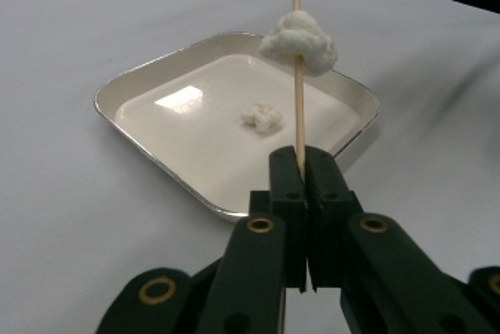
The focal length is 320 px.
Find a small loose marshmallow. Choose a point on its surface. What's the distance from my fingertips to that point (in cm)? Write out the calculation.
Where the fingertips would meet: at (292, 176), depth ≈ 11.4 cm
Small loose marshmallow: at (262, 117), depth ≈ 21.0 cm
Forward = object depth - fingertip depth = 21.0 - 11.4 = 9.6 cm
Right of the fingertips ≈ -1.1 cm
Down from the fingertips ≈ -3.2 cm
Distance = sqrt(forward^2 + right^2 + down^2) = sqrt(9.6^2 + (-1.1)^2 + (-3.2)^2) = 10.2 cm
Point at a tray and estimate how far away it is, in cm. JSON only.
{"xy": [173, 133], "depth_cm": 21.1}
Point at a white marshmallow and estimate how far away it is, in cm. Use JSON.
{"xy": [299, 43], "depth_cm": 12.8}
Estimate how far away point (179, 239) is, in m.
0.160
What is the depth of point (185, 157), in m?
0.197
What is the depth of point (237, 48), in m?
0.283
